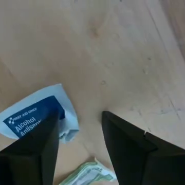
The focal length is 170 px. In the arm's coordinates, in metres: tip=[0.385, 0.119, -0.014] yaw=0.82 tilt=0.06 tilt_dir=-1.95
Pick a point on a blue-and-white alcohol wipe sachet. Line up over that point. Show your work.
Blue-and-white alcohol wipe sachet: pixel (36, 117)
Going straight down, the gripper lands at: (85, 121)
Error right in the picture: about -0.031 m
Error up in the picture: about 0.004 m
Picture right, in the arm's axes = (cos(yaw), sin(yaw)) = (cos(0.82), sin(0.82)) = (0.682, 0.731)
Picture up, in the arm's axes = (-sin(yaw), cos(yaw)) = (-0.731, 0.682)
Move = error right * picture right + error up * picture up = -0.031 * (0.682, 0.731) + 0.004 * (-0.731, 0.682) = (-0.024, -0.020) m
New position = tip + move = (0.385, 0.119) + (-0.024, -0.020) = (0.361, 0.099) m
Length of the move = sqrt((-0.024)^2 + (-0.020)^2) = 0.031 m
Already lined up (within 0.02 m)? 0.031 >= 0.02, so no
